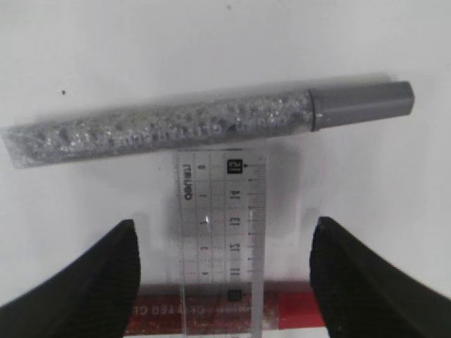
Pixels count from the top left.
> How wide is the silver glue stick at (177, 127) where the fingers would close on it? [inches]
0.5 in
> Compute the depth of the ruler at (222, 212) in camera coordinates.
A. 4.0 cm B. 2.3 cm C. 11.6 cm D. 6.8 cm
C
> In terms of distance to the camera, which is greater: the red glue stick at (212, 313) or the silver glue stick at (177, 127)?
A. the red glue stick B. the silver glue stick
A
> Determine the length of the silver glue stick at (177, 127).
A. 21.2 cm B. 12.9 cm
B
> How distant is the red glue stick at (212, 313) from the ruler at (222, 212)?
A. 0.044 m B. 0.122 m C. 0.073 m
A
